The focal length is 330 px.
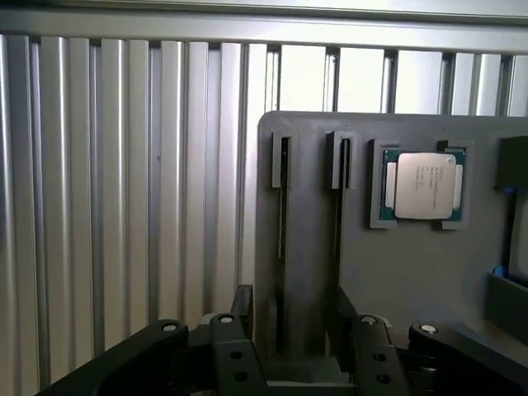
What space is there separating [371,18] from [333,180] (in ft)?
0.40

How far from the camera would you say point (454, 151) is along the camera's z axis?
20.7cm

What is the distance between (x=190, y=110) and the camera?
0.730 ft

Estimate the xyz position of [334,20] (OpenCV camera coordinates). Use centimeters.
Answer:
(4.9, -12.3, 22.0)

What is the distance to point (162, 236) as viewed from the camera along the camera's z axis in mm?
229

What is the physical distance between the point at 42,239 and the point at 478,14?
13.37 inches

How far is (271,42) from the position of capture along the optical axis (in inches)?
8.59

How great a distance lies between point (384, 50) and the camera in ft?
0.72

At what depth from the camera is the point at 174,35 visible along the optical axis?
0.712ft

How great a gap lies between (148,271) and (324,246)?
0.13 meters

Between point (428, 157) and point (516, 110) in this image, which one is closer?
point (428, 157)

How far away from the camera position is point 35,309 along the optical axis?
23.2 centimetres

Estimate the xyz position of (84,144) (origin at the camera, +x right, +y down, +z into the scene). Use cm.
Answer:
(-12.4, -4.0, 22.4)

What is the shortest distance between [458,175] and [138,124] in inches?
8.45

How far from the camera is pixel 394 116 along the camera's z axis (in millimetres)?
215

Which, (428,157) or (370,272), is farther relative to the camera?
(370,272)
